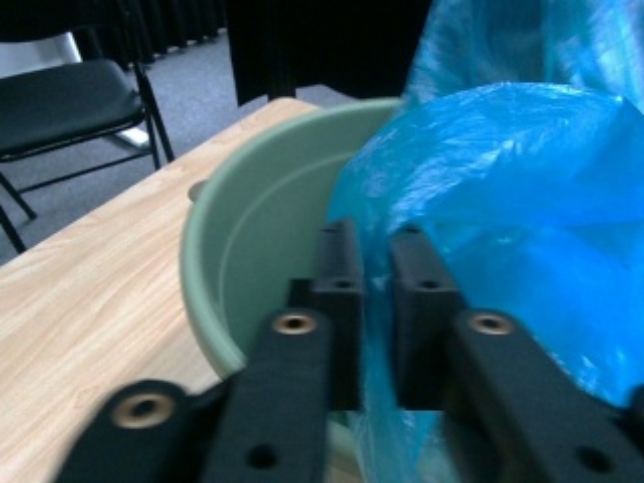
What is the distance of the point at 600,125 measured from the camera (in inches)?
4.38

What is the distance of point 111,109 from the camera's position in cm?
104.2

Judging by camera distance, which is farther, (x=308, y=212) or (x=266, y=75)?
(x=266, y=75)

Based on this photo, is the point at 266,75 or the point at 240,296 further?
the point at 266,75

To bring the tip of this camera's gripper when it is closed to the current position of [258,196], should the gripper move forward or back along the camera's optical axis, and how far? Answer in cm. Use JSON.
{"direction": "forward", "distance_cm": 11.9}

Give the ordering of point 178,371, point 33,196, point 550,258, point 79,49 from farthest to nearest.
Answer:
point 79,49, point 33,196, point 178,371, point 550,258

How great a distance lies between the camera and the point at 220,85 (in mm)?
2101

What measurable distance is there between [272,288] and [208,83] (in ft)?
6.865

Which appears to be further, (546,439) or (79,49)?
(79,49)

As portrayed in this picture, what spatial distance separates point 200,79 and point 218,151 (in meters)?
1.766

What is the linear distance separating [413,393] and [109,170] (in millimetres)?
1738

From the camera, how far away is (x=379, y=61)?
1.422 meters

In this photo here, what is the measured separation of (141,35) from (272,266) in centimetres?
238.8

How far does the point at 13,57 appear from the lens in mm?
1591

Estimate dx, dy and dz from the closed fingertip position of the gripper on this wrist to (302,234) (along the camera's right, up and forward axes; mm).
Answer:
(-22, 12, 147)

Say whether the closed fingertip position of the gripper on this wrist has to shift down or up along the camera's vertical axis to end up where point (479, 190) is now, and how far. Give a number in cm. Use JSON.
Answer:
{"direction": "up", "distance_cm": 2.1}

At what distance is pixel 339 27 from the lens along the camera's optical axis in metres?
1.432

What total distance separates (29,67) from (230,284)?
1.896m

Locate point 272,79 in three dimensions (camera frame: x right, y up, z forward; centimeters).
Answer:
(-17.3, 57.0, 153.9)

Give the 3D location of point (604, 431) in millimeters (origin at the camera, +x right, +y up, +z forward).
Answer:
(31, -21, 47)

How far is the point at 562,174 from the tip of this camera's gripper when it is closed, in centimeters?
5.8

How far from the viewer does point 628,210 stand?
11.9cm

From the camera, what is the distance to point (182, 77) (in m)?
2.167

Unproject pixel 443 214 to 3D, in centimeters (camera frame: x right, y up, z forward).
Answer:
(3.1, 0.7, 11.2)

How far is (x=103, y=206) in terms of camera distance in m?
0.508

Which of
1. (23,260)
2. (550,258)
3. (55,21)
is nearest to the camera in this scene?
(550,258)

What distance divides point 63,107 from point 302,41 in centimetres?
83.9
